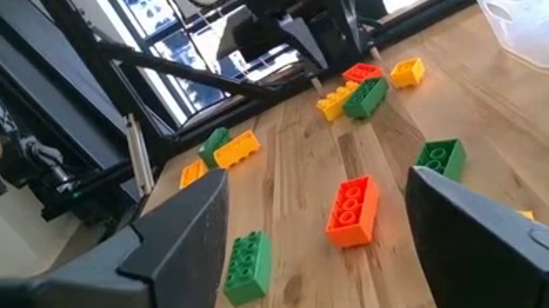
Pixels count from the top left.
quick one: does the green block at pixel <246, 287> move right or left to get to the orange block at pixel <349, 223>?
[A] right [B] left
[A]
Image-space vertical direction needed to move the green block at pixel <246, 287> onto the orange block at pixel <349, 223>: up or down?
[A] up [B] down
[A]
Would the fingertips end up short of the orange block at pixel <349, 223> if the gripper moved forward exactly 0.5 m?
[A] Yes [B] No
[B]
